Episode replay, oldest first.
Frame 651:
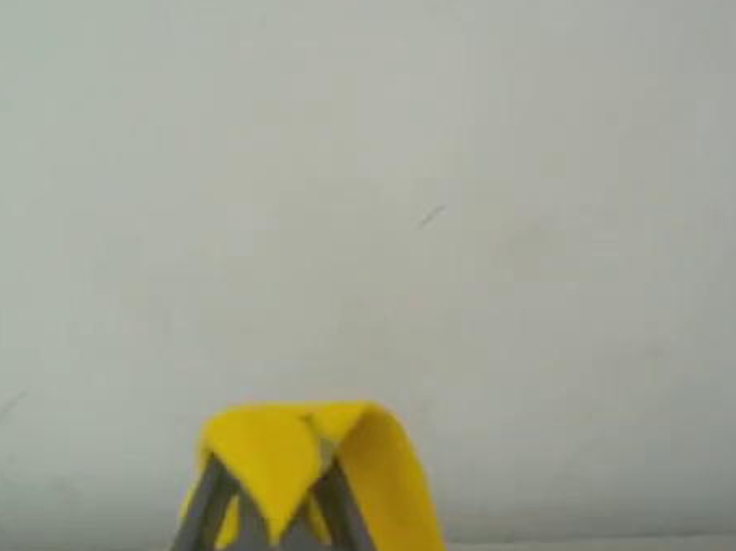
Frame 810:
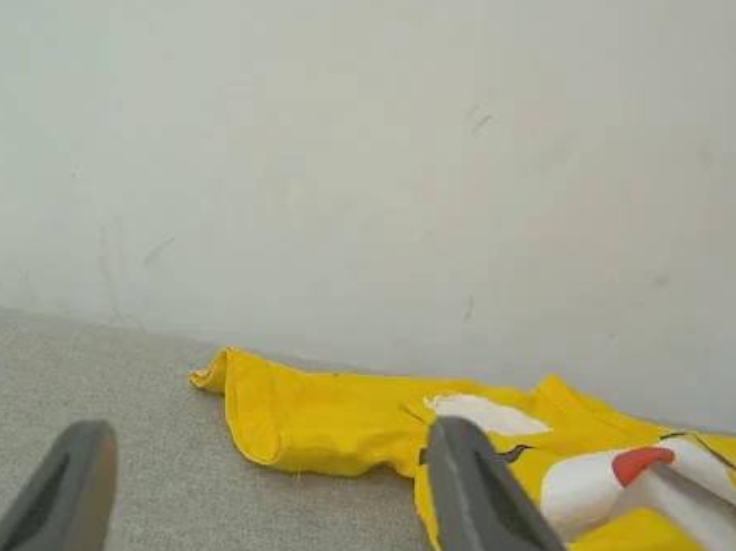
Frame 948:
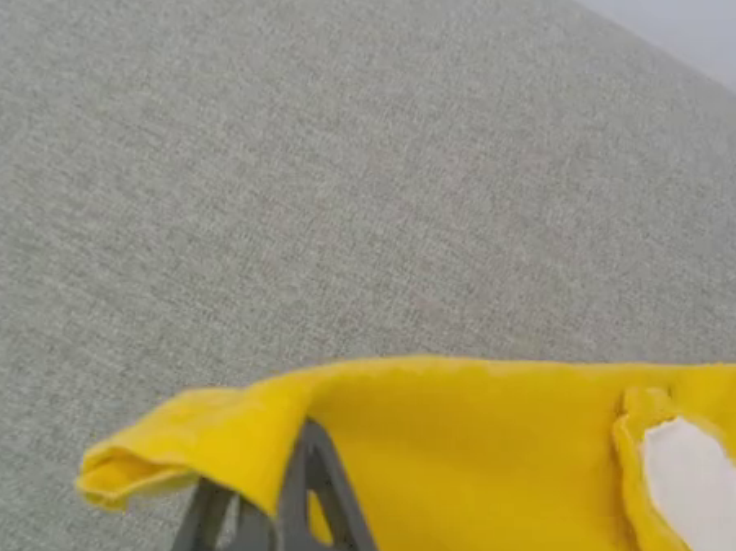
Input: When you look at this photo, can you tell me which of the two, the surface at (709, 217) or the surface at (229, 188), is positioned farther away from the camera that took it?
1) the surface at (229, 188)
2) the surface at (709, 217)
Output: 2
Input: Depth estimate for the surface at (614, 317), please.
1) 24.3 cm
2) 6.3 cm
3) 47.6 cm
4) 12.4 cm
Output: 1
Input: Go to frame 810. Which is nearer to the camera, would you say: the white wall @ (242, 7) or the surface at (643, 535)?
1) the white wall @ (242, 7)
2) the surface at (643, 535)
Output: 2
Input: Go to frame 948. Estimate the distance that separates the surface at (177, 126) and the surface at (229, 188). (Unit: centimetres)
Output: 2.5 cm.
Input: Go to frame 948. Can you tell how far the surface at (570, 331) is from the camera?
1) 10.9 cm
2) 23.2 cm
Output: 2
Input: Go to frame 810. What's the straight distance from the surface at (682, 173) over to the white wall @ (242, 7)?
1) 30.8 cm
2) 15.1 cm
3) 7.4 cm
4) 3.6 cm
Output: 1
